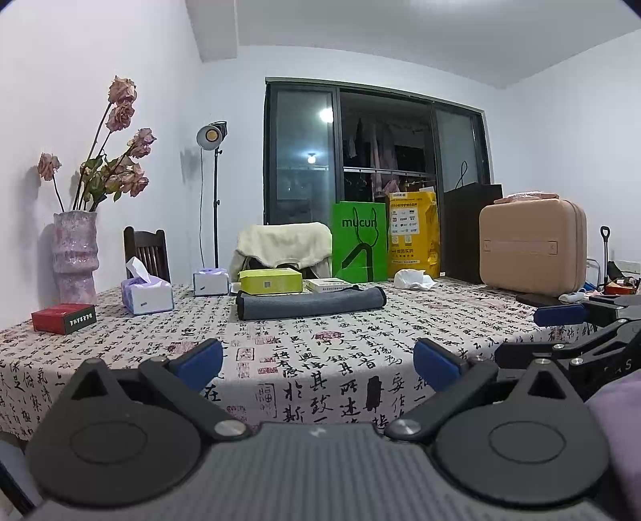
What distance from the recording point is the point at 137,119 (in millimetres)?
1052

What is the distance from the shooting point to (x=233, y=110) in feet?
7.227

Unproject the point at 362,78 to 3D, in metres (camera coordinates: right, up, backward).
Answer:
(0.405, 1.770, -2.391)

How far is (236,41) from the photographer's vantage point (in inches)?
74.57

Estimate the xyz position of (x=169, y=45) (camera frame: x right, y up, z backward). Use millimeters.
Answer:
(-885, 1312, -1237)

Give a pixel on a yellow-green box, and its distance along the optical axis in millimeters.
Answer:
[271,281], 803 millimeters

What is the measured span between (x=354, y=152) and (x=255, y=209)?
48.94 inches

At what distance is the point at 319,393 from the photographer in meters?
0.303

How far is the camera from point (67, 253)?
513 mm

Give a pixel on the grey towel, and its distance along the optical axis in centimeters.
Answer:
[311,305], 55.2 centimeters

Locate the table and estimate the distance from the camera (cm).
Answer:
(321, 361), 34.1 cm

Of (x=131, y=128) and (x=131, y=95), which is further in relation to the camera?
(x=131, y=128)

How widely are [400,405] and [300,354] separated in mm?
139

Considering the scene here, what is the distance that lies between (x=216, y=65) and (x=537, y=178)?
3507 mm

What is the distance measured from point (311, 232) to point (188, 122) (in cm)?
129.3

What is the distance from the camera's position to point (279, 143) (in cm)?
240.3

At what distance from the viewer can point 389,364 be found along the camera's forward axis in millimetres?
324

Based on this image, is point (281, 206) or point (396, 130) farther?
point (396, 130)

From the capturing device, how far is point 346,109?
2.745 meters

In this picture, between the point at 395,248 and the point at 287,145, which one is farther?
the point at 287,145
